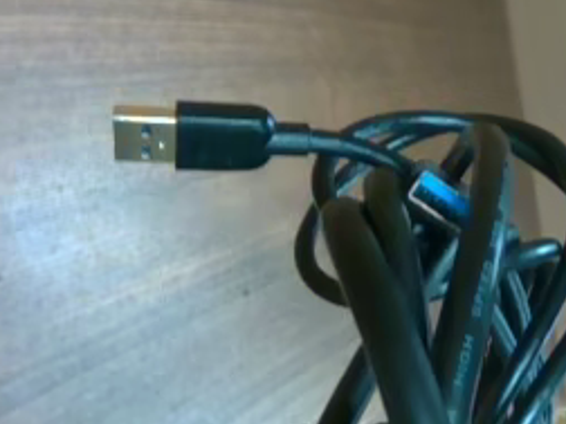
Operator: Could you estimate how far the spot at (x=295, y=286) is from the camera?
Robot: About 19 in.
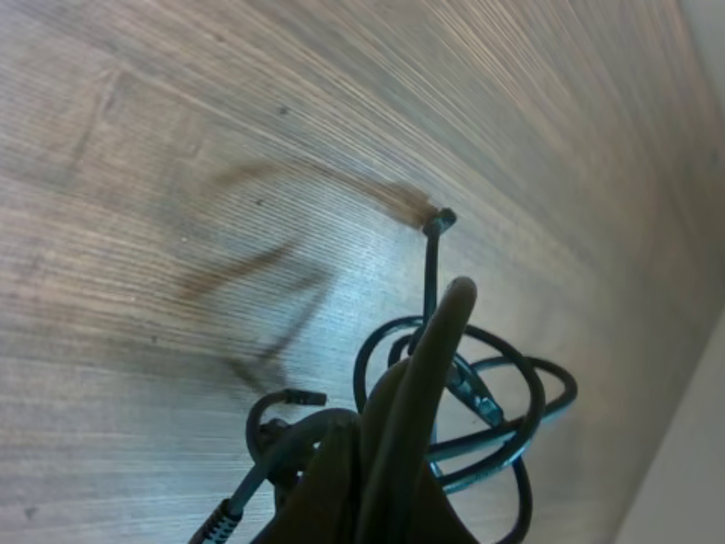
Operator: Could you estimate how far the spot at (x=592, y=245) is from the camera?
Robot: About 18 in.
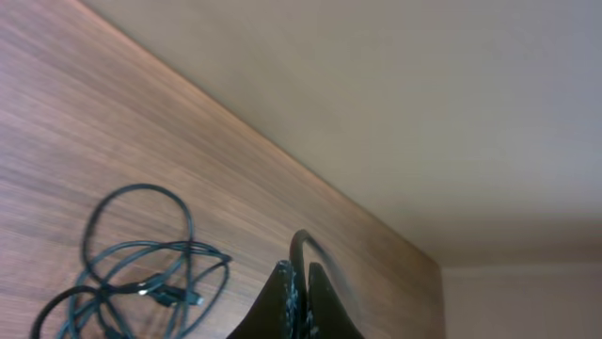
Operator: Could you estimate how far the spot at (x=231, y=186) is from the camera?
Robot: About 19 in.
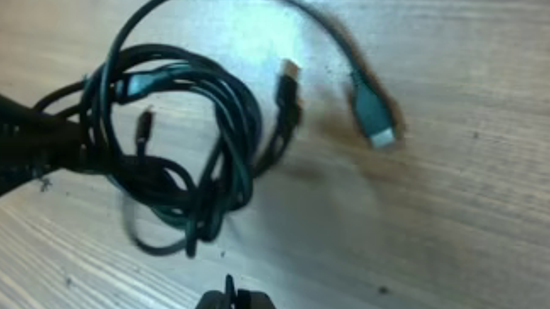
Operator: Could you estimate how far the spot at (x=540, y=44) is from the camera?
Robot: About 12 in.
